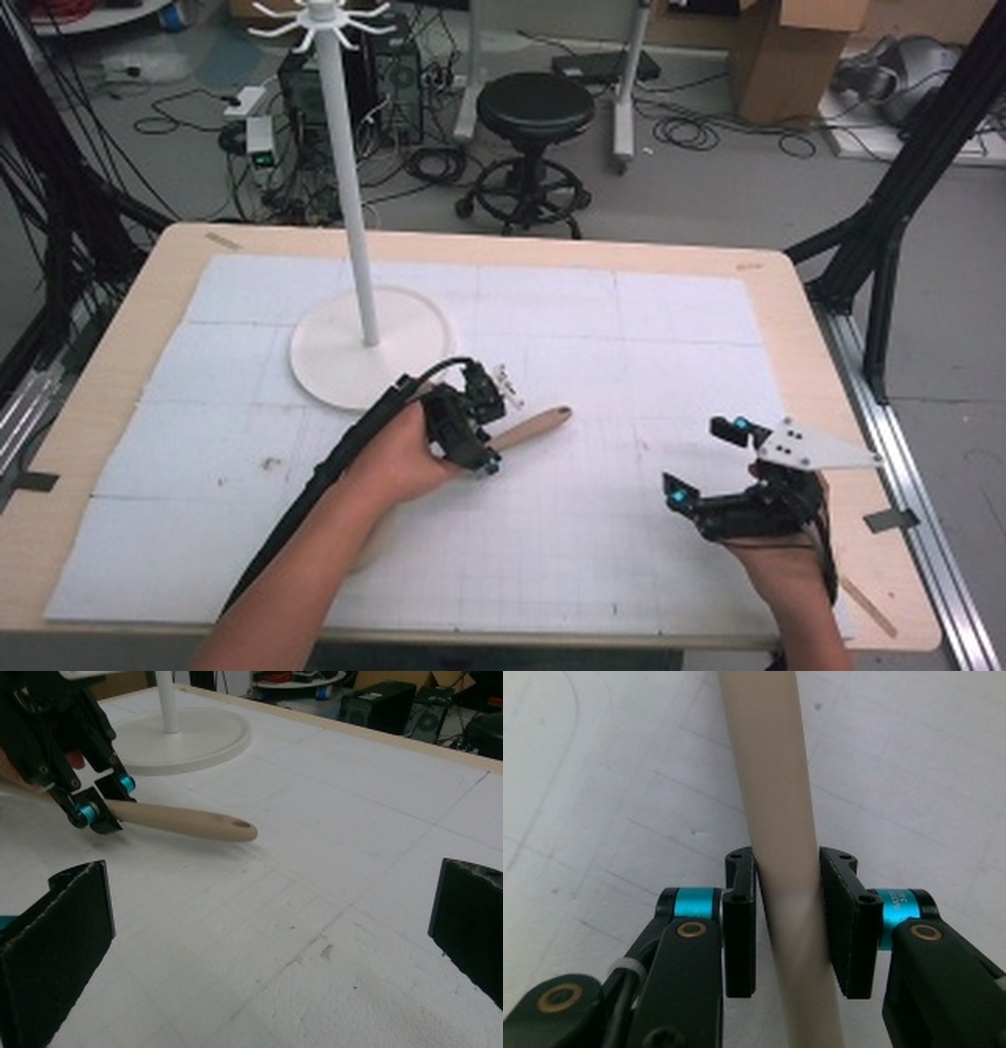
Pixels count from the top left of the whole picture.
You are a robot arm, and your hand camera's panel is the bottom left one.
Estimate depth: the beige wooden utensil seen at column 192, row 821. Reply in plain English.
About 25.2 cm.
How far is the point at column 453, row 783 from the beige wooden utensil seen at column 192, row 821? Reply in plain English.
26.1 cm or so.
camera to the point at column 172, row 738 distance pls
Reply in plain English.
It's 43.0 cm away.
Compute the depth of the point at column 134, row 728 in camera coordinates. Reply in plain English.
46.3 cm.
